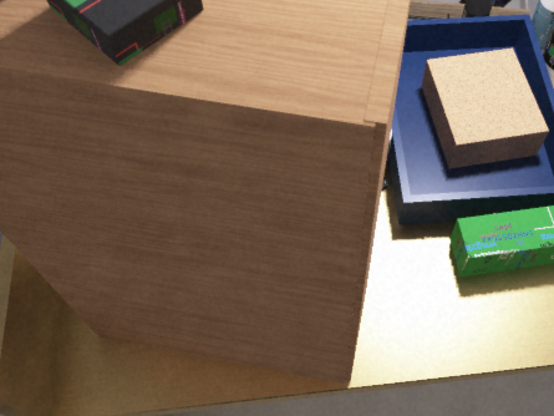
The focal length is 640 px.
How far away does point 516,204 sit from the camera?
3.394 feet

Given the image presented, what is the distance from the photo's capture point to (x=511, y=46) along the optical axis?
4.139ft

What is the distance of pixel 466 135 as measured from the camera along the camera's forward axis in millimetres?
1067

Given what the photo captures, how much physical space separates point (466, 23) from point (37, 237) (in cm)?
87.8

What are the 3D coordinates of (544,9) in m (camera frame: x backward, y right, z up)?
(-1.169, 0.501, 0.372)

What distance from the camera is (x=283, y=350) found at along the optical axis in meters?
0.874

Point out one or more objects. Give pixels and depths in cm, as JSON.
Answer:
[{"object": "box", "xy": [522, 238], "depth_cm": 97.5}]

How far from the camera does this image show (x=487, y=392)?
1.763m

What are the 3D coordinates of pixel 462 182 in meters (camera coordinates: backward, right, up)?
(-1.110, 0.328, 0.045)

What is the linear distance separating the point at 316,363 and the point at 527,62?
719 mm

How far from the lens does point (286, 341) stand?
837mm

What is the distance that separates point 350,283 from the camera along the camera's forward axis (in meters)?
0.632

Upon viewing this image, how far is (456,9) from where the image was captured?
2.247 meters
